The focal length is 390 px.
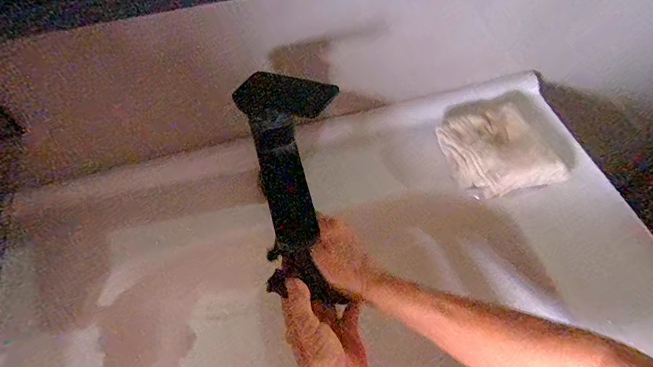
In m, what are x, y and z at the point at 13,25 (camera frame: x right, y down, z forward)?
(-0.341, -0.172, 0.421)

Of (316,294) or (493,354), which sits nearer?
(493,354)

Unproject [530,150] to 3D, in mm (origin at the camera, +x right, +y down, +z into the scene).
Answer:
(258, -42, 489)

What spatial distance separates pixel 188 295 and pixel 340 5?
1.508 ft

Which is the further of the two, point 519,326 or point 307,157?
point 307,157

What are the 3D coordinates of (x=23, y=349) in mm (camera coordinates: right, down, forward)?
(-299, 164, 381)

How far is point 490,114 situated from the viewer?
1.714 feet

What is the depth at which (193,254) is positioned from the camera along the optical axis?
0.54m

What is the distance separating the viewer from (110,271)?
47.4 cm

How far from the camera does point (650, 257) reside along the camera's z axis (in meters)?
0.44

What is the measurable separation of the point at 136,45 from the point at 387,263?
438 millimetres

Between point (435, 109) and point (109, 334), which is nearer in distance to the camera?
point (109, 334)

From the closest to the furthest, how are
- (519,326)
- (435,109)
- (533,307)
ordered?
(519,326) → (533,307) → (435,109)

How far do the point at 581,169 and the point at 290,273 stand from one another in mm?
383

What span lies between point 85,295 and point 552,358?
1.558ft

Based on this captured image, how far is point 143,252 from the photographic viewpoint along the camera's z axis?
506 mm

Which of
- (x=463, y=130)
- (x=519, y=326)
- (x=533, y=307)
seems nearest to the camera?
(x=519, y=326)

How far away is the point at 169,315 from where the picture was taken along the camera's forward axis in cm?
50.3

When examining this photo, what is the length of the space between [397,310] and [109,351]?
33.2 centimetres

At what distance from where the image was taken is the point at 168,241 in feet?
1.73

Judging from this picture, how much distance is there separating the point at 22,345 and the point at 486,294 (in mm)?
513

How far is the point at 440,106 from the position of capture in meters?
0.56

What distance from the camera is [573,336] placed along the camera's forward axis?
29.4 centimetres
